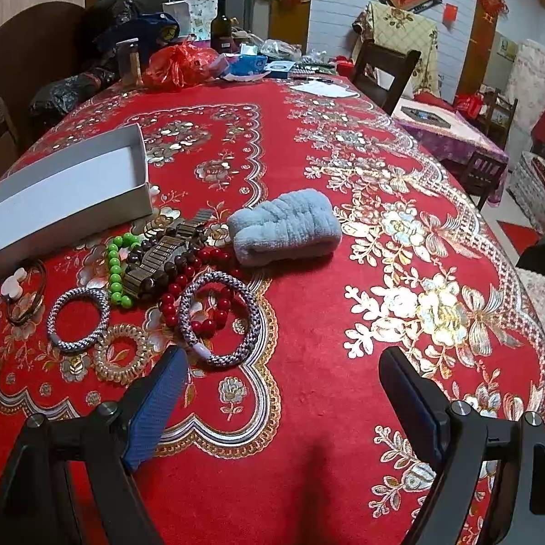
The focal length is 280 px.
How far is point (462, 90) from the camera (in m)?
2.17
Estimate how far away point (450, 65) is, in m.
1.98
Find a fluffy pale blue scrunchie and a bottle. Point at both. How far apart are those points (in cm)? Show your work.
Fluffy pale blue scrunchie: pixel (298, 224), depth ~ 20.3 cm
Bottle: pixel (221, 40), depth ~ 71.6 cm
Difference in the image plane ~ 81.4 cm
Depth difference = 71.6 - 20.3 = 51.3 cm
Distance = sqrt(difference in the image plane**2 + depth difference**2) = sqrt(81.4**2 + 51.3**2) = 96.2 cm
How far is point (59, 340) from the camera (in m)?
0.16
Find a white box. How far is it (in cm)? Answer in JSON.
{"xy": [89, 187], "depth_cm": 28.6}
